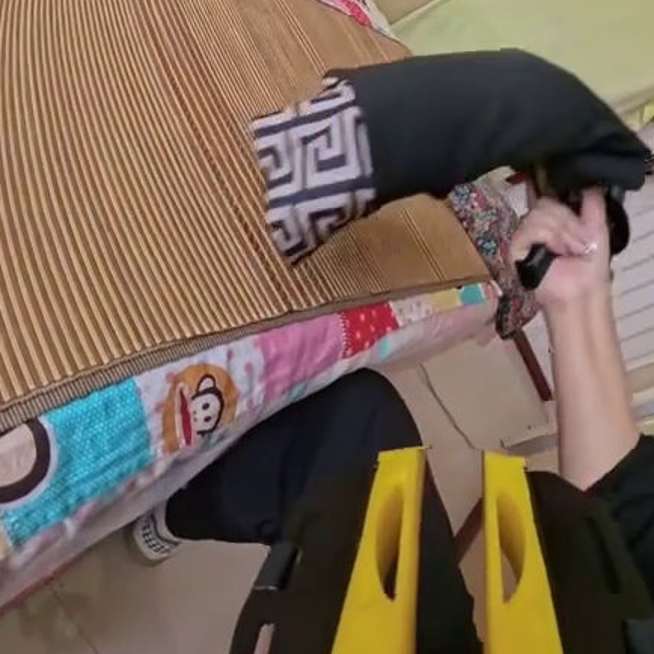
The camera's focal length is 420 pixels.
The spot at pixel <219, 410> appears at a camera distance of 13.8 inches.
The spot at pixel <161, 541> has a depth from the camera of 29.1 inches.
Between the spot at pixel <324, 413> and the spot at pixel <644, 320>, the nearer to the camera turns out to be the spot at pixel <324, 413>.
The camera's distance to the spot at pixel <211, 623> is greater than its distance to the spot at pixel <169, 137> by 14.8 inches.
